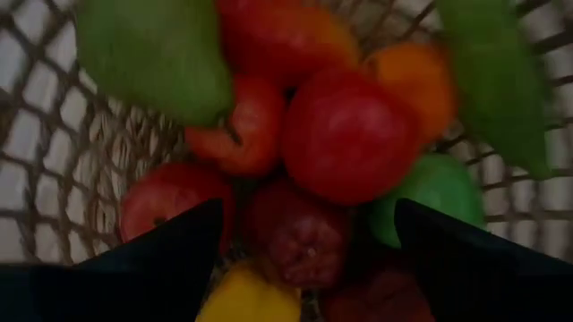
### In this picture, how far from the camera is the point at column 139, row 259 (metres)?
0.060 m

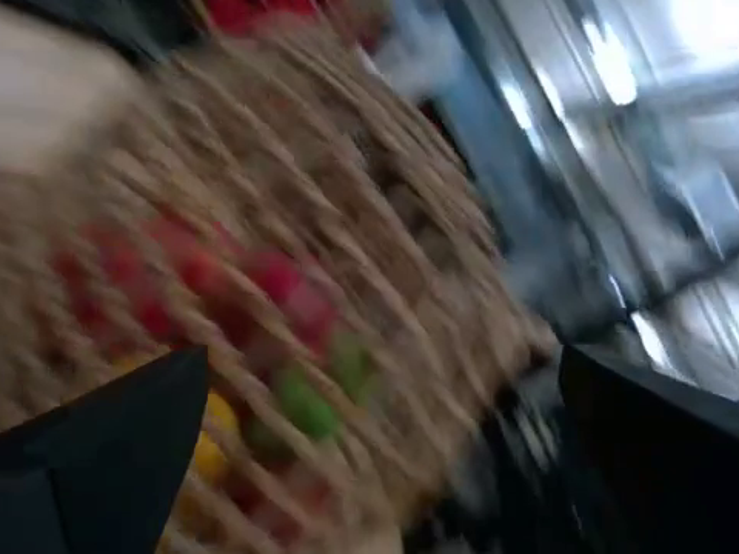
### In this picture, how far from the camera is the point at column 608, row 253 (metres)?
3.277 m

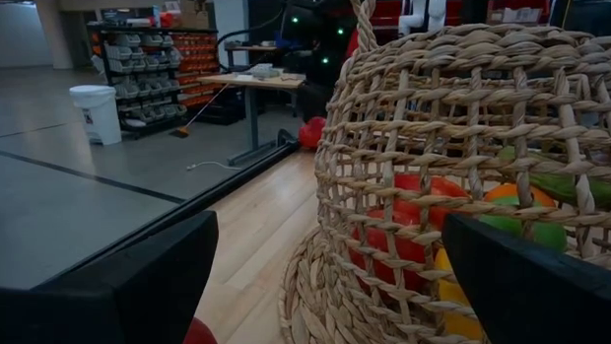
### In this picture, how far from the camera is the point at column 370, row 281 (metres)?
0.224 m

